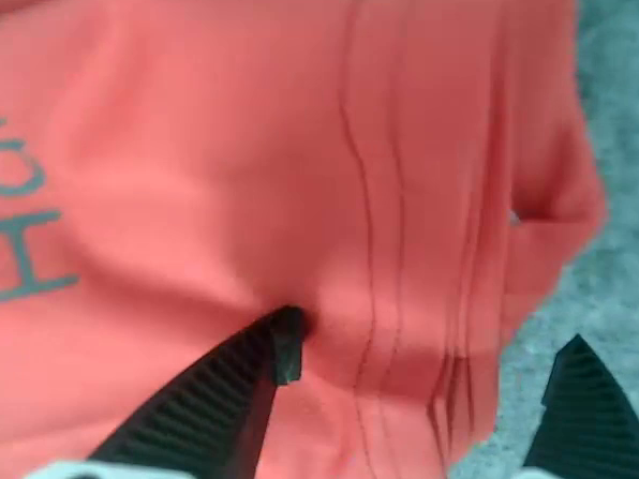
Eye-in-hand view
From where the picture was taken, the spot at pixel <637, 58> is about 95 mm away.
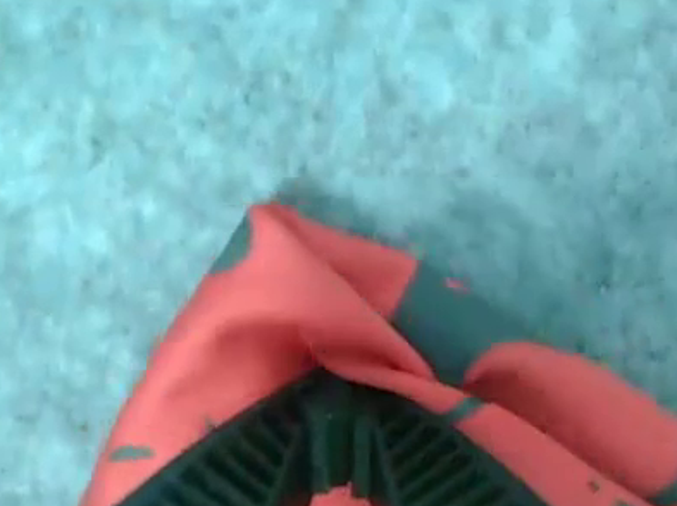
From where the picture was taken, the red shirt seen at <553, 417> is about 144 mm away.
